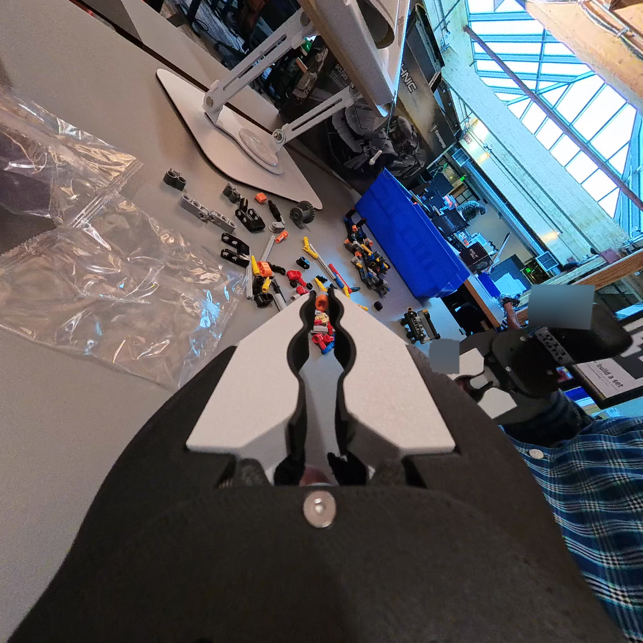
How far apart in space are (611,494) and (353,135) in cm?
73.3

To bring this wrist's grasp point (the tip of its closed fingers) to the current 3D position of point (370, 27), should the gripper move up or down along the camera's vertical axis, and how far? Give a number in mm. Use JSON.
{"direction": "up", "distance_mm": 283}

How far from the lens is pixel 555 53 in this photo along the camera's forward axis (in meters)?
4.55

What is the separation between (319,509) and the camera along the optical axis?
52 mm

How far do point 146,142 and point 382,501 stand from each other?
0.30m

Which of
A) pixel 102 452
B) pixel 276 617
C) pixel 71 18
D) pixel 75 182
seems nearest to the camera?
pixel 276 617

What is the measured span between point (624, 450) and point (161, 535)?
0.38 metres

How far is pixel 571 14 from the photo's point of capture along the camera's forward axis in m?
3.09

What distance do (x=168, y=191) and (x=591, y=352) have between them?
368mm

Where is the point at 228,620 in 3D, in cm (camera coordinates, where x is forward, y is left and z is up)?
(3.8, 1.3, -4.2)

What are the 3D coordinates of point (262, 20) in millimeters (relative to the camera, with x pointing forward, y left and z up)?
(2986, 658, 3330)

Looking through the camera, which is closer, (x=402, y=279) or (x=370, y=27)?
(x=370, y=27)

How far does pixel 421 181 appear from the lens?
2.40 meters

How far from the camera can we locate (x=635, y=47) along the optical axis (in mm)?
2755

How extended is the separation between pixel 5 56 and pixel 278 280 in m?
0.23

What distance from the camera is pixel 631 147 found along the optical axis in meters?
4.43

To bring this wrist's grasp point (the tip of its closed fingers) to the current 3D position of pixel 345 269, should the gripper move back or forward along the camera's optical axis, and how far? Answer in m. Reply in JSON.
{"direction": "forward", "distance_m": 0.240}

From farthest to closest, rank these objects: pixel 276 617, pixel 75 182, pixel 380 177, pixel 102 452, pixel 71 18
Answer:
pixel 380 177
pixel 71 18
pixel 75 182
pixel 102 452
pixel 276 617

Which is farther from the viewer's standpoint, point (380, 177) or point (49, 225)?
point (380, 177)

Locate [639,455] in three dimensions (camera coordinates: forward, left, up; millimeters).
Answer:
(244, -287, -121)

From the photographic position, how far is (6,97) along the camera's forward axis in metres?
0.16

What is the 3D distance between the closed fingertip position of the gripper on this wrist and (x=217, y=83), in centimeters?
31.3

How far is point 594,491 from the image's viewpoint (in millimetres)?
232

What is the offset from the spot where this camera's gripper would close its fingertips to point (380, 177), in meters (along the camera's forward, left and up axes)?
(0.440, -0.129, 0.300)

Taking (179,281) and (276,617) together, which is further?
(179,281)

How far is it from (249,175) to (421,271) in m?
0.39

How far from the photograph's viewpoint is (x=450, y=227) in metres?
3.92
